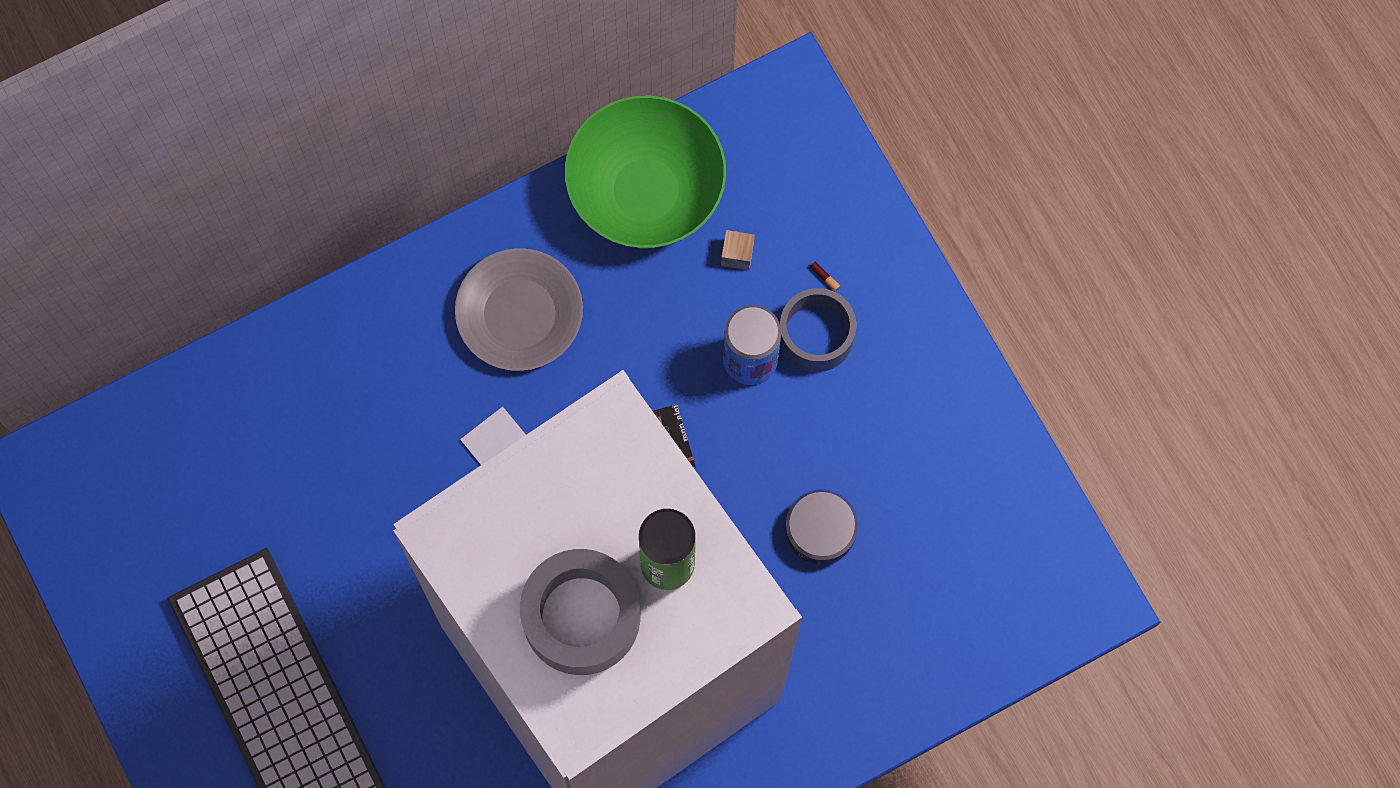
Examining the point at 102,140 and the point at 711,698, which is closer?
the point at 711,698

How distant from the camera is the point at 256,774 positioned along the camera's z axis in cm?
302.8

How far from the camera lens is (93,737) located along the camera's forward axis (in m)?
3.78

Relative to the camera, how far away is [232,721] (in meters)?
3.04

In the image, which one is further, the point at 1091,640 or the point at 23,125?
the point at 1091,640

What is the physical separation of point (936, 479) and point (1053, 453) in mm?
145

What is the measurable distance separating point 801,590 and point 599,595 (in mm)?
592

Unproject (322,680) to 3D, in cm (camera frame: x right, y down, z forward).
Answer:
(-43.9, 33.3, 305.4)

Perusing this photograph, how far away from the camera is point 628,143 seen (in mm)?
3234

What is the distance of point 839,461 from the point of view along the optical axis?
3145mm

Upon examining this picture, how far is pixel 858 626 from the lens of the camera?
3.09m

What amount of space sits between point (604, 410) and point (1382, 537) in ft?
5.54

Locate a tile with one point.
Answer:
[492,436]

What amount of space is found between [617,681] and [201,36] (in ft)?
3.00

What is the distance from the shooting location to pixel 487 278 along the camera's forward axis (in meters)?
3.19

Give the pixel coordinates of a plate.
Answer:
(518, 309)

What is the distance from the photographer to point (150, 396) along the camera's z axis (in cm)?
315.9

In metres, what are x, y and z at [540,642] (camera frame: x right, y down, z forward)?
(-0.152, 0.236, 2.493)
